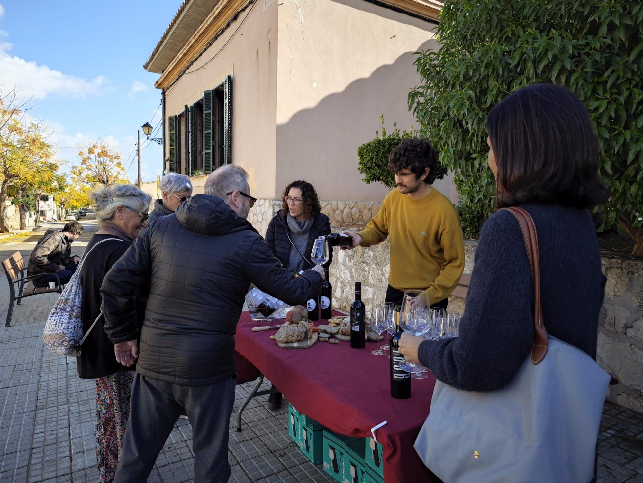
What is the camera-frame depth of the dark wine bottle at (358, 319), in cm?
218.6
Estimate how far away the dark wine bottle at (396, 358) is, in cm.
158.3
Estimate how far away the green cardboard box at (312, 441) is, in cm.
234.6
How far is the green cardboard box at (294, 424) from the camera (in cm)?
259.8
